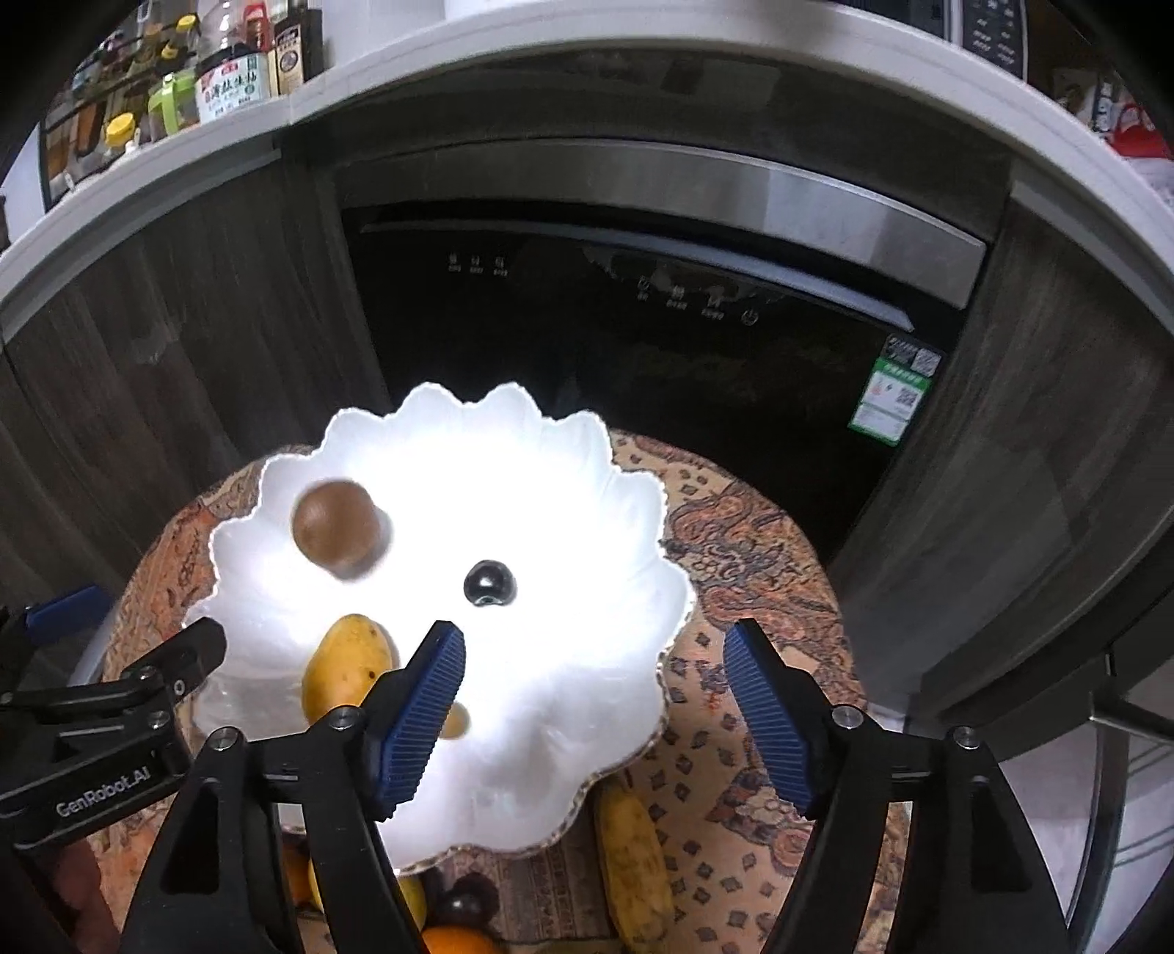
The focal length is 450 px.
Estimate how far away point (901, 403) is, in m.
0.273
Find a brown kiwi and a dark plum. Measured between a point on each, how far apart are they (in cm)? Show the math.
Brown kiwi: at (336, 527), depth ≈ 22.8 cm
Dark plum: at (490, 585), depth ≈ 24.8 cm
Gap across the image ≈ 9.4 cm
Depth gap = 24.8 − 22.8 = 2.0 cm
Distance = √(gap across the image² + depth gap²) = √(9.4² + 2.0²) = 9.6 cm
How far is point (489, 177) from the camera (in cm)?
29.2
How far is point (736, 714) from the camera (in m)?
0.222
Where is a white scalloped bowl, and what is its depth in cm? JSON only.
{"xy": [588, 478], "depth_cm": 27.0}
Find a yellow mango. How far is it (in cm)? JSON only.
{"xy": [342, 665], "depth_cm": 19.8}
